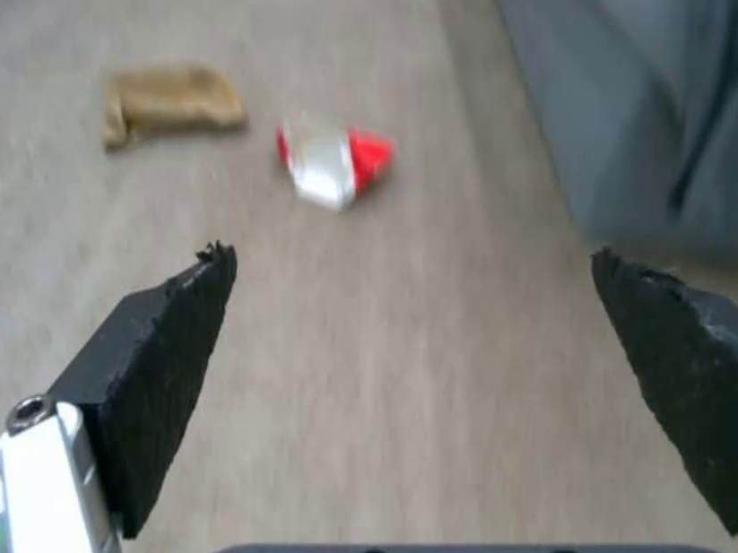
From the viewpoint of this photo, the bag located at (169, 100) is 579 mm away.
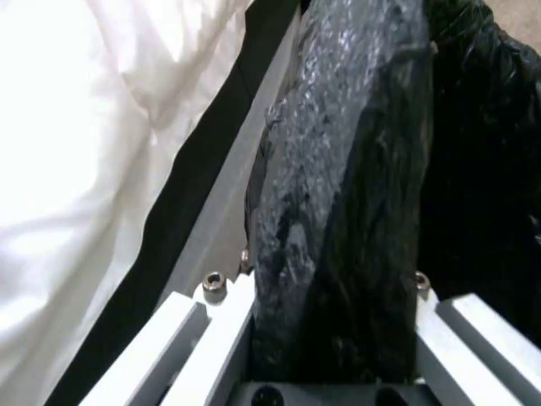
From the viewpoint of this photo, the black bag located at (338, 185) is 60 mm away.
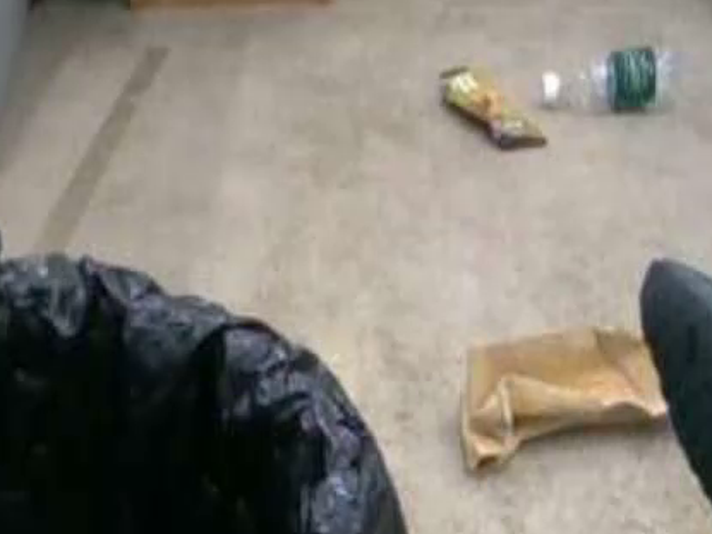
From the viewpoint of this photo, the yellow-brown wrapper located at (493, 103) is 1216 mm away.
